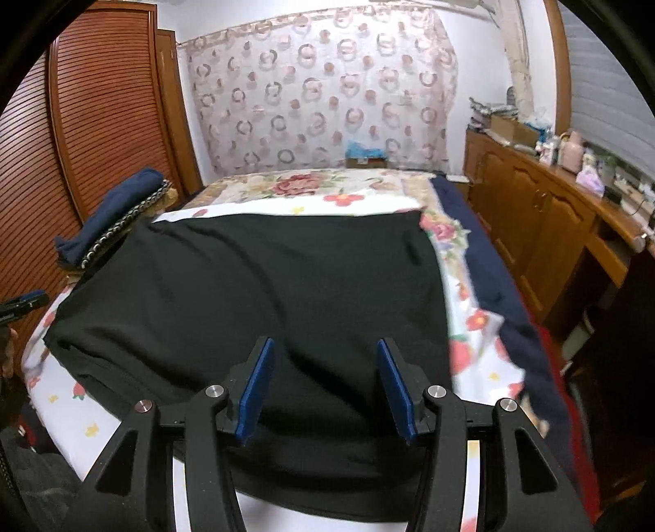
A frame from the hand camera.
So how far away from us is pixel 431,98 in this picture?
Options: 820 millimetres | 1459 millimetres
1459 millimetres

What's the camera's distance to pixel 280,177?
Options: 1373 millimetres | 366 millimetres | 569 millimetres | 884 millimetres
1373 millimetres

Where along the depth axis is pixel 394,225, counting from the camera?
Options: 281 millimetres | 158 millimetres | 89 millimetres
281 millimetres

how much further back is pixel 160,105 compared to pixel 332,207
Options: 571 millimetres | 264 millimetres
571 millimetres

Taking depth into account, what's the distance between pixel 394,225 and pixel 332,207?
Options: 119 millimetres | 85 millimetres
119 millimetres

